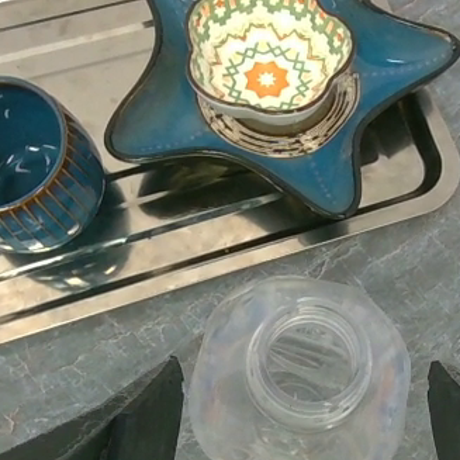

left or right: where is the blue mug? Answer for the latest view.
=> Left
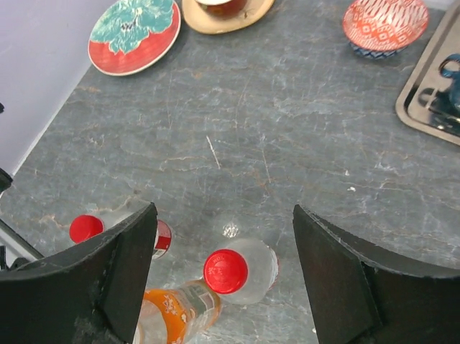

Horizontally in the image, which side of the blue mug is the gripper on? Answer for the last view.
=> Left
